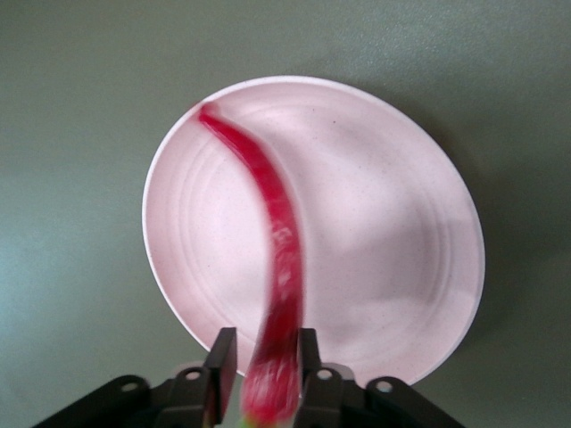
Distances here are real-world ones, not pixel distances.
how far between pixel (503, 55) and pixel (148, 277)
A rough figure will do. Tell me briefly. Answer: About 26 cm apart.
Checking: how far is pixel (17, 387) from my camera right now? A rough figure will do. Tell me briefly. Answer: Pixel (17, 387) sits about 39 cm away.
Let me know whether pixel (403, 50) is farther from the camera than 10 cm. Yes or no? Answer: yes
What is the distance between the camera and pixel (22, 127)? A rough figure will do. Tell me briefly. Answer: 25 cm from the camera.
